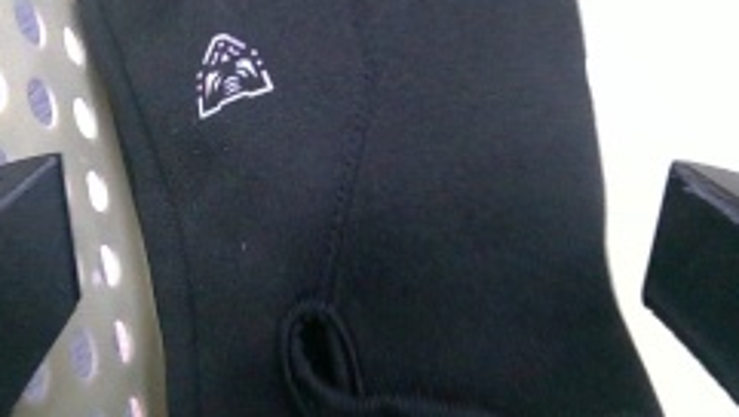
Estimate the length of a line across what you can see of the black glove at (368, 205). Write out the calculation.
Real span ~ 8.1 cm
Edges: (144, 241), (598, 169)
Span in pixels = sqrt((598 - 144)**2 + (241 - 169)**2) = 460 px
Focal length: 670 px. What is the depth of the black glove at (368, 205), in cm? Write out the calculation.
Distance from the camera = focal length * real span / span in pixels = 670 * 8.1 / 460 = 11.8 cm
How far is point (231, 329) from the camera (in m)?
0.11
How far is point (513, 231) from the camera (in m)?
0.11
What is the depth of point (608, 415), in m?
0.10
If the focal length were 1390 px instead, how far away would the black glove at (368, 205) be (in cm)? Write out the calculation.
Distance from the camera = focal length * real span / span in pixels = 1390 * 8.1 / 460 = 24.5 cm
